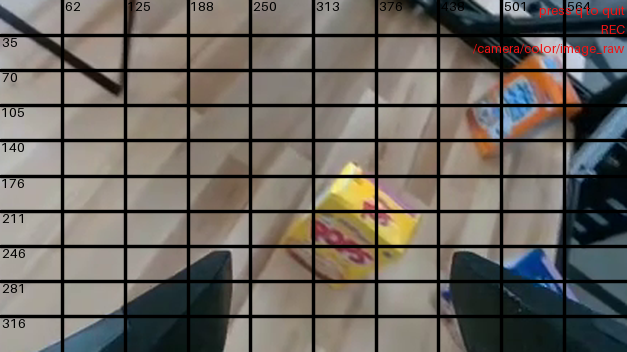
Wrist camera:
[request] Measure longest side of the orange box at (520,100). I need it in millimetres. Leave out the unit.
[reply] 129
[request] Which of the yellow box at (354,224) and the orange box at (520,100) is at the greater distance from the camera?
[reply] orange box
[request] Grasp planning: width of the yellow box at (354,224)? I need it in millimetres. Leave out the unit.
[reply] 77
